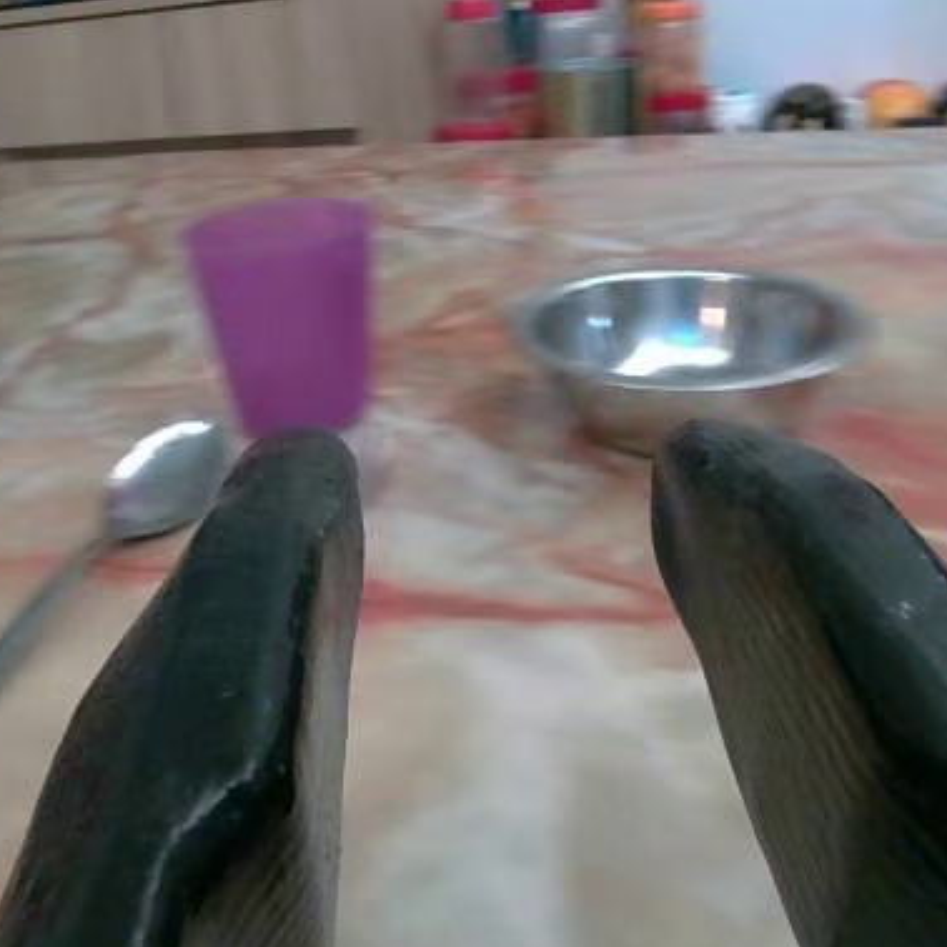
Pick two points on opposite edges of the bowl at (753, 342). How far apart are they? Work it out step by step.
Actual size ≈ 11.2 cm
Edges: (552, 375), (871, 324)
Size in the image = √((871 − 552)² + (375 − 324)²) = 323 px
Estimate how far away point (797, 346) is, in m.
0.375
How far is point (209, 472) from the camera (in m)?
0.360
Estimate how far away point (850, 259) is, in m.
0.559
